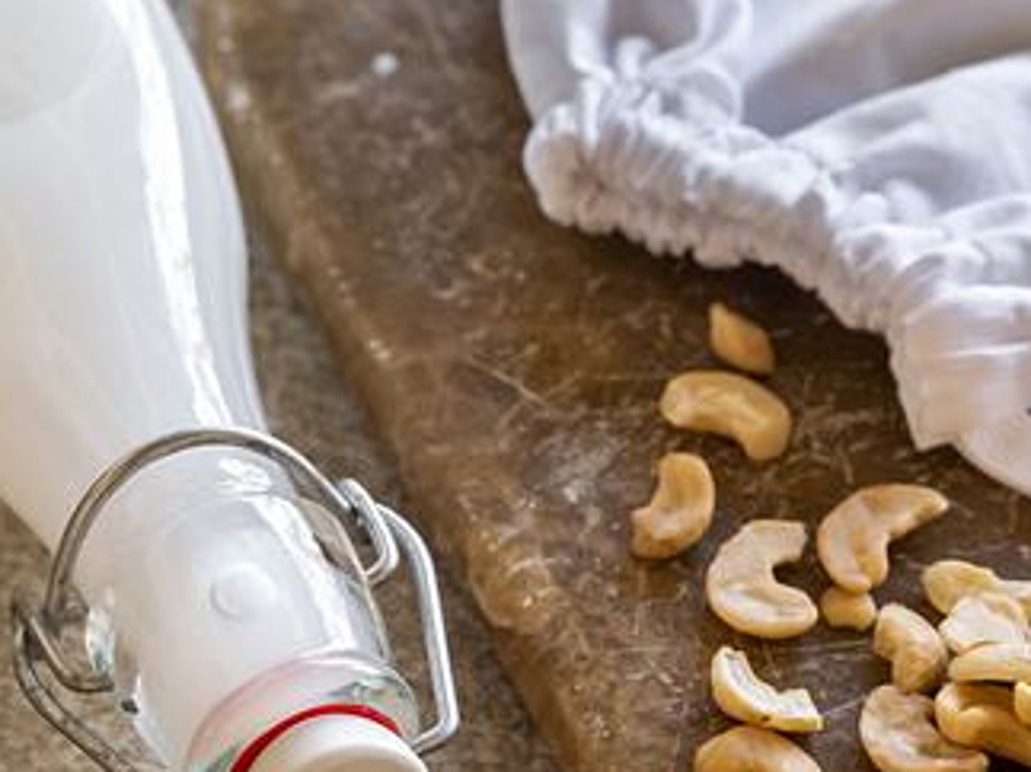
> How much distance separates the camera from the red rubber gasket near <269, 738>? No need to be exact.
0.47 metres.
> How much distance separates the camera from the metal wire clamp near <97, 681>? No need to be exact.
0.51 metres.
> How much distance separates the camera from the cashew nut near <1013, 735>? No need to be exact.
0.54 metres.
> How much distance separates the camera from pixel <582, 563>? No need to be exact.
0.57 metres.
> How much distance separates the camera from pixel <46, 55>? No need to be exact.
0.55 metres.
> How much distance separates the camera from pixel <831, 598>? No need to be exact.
0.57 metres.
